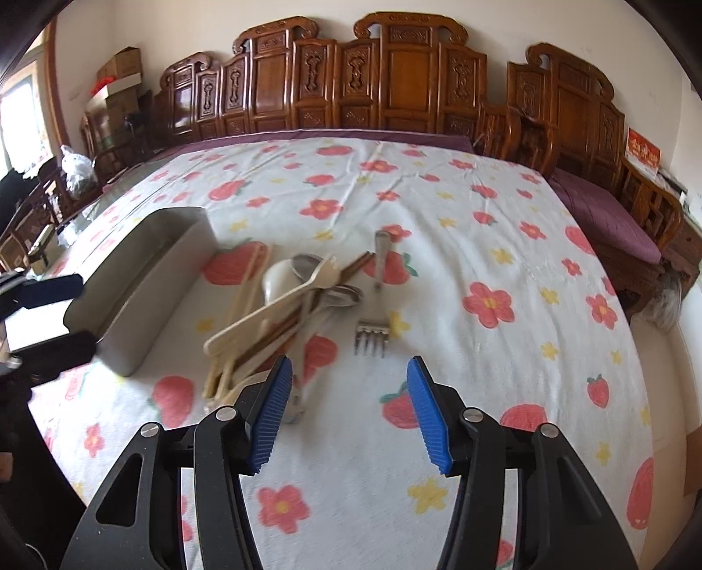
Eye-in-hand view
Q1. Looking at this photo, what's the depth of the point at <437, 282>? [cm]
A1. The z-distance from the camera to the point at <437, 282> is 25.3 centimeters.

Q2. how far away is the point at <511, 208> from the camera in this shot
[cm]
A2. Along the camera's viewing axis, the point at <511, 208> is 35.6 centimeters out.

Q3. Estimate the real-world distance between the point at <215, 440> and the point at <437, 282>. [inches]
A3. Going straight from the point at <215, 440> to the point at <437, 282> covers 9.2 inches.

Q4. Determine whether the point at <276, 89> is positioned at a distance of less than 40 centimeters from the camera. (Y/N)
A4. N

